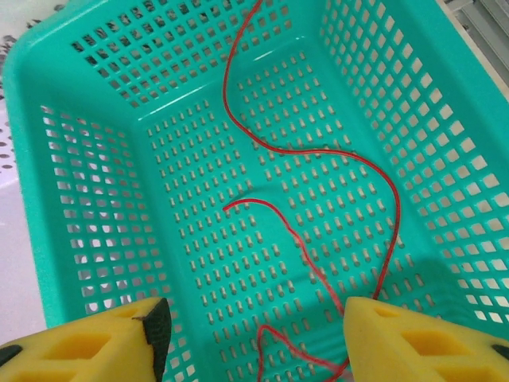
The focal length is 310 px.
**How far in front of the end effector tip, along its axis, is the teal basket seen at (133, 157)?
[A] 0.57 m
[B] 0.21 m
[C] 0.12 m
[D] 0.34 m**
[B]

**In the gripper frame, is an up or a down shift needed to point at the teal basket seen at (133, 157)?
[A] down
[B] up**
[A]

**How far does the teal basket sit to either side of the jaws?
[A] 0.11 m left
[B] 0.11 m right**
[A]

